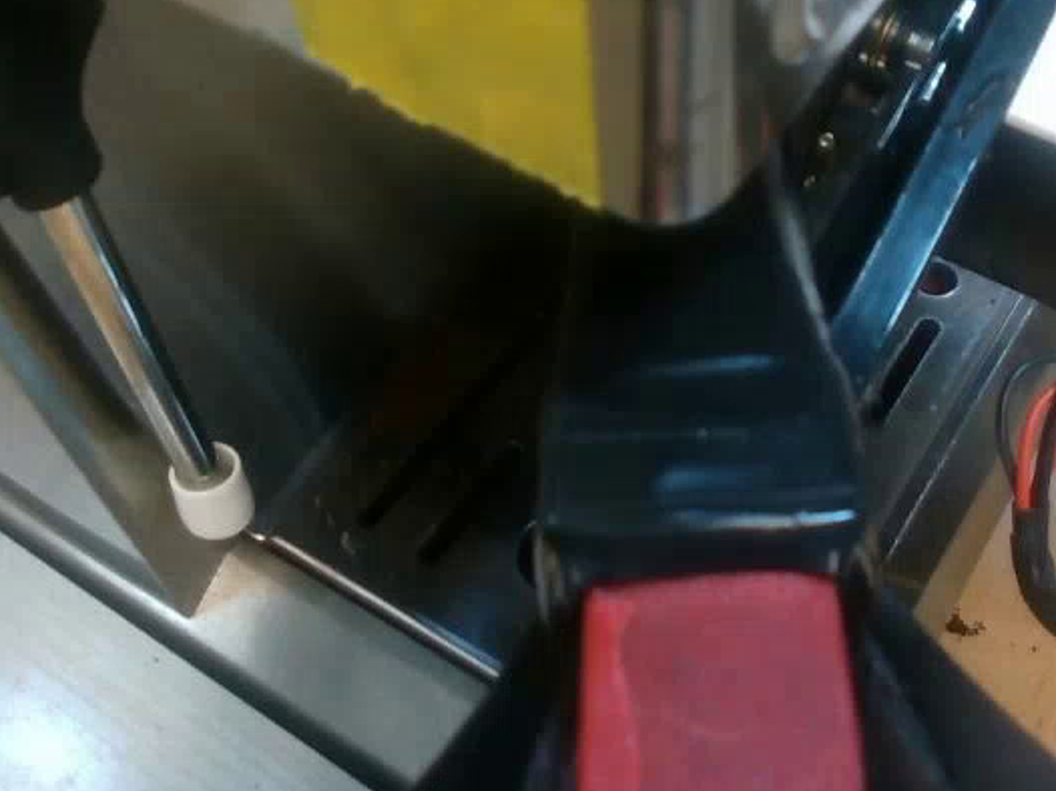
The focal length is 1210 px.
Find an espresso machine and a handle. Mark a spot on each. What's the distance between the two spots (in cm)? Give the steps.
Espresso machine: at (300, 280), depth ~ 22.9 cm
Handle: at (701, 701), depth ~ 8.9 cm
Difference across the image ~ 8.4 cm
Depth difference = 22.9 - 8.9 = 14.0 cm
Distance = sqrt(difference across the image**2 + depth difference**2) = sqrt(8.4**2 + 14.0**2) = 16.3 cm
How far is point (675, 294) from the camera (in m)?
0.106
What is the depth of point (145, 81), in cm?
17.2
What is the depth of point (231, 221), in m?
0.204
